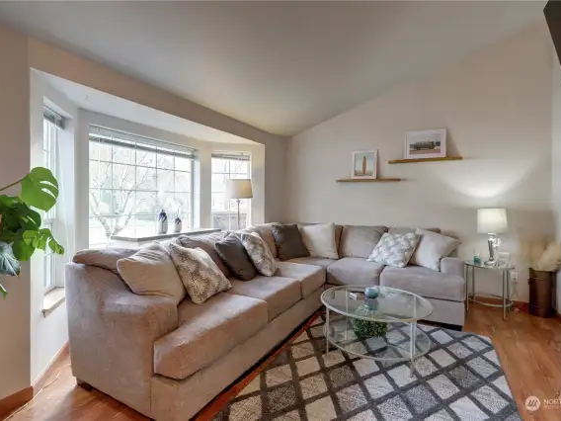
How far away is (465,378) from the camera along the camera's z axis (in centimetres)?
205

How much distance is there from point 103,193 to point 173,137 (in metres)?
1.04

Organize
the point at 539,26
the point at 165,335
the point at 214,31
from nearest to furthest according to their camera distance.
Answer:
the point at 165,335 < the point at 214,31 < the point at 539,26

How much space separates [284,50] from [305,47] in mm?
181

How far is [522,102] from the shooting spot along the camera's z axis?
3.46 m

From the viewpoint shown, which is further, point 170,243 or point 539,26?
point 539,26

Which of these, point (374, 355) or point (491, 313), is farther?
point (491, 313)

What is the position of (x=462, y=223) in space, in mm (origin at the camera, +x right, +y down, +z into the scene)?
(2204, 163, 3765)

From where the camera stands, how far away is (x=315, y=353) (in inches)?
93.9

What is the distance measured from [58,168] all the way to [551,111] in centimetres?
489

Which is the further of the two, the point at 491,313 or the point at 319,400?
the point at 491,313

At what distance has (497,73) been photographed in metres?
3.56

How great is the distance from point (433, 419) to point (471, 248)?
8.52ft

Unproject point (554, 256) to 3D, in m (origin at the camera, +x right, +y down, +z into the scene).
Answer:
(2.77, 0.47, 3.14)

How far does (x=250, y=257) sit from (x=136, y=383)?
1475 mm

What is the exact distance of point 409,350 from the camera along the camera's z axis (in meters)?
2.33

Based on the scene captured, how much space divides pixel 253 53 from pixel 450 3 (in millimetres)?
1652

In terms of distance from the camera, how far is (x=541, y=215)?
3407mm

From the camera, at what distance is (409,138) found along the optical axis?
401 cm

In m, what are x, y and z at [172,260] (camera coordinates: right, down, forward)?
(-0.77, 0.36, 2.23)

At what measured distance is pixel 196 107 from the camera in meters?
3.25

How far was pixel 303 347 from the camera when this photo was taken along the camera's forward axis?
2.48 meters

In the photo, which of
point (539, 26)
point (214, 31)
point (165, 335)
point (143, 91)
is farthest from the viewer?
point (539, 26)
